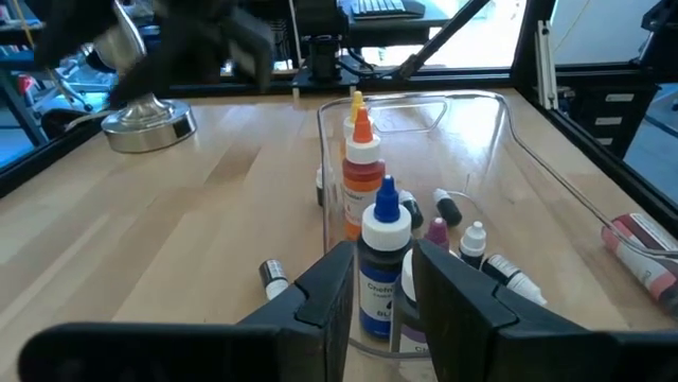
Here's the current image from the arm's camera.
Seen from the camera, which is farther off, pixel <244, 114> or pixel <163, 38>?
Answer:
Pixel <244, 114>
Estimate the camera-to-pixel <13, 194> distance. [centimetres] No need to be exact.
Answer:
42 centimeters
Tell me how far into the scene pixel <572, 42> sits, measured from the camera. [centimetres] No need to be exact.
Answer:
63 centimeters
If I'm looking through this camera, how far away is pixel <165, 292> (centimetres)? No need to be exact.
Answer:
28 centimeters
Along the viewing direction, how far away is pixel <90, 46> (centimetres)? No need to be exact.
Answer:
25 centimeters
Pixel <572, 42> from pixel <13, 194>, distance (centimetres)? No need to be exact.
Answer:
91 centimeters
